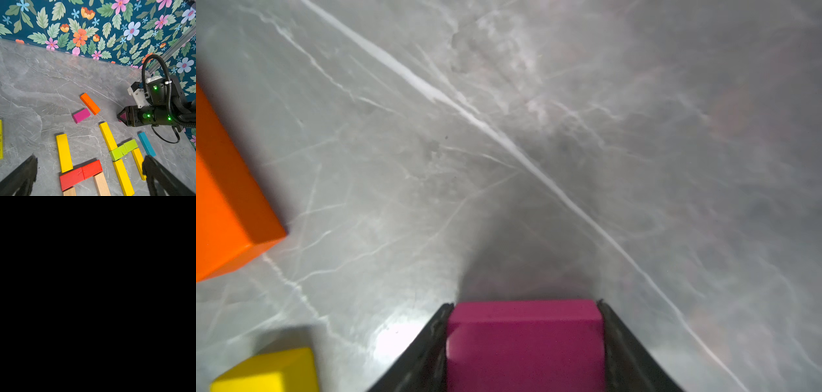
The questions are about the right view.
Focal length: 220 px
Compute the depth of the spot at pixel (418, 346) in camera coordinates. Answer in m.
0.076 m
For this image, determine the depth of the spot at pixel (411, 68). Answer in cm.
10.0 cm
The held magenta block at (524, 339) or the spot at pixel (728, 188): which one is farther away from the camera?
The spot at pixel (728, 188)
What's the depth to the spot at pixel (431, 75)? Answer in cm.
10.0 cm
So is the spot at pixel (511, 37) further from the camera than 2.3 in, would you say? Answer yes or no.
Yes
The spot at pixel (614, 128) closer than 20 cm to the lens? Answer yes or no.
Yes
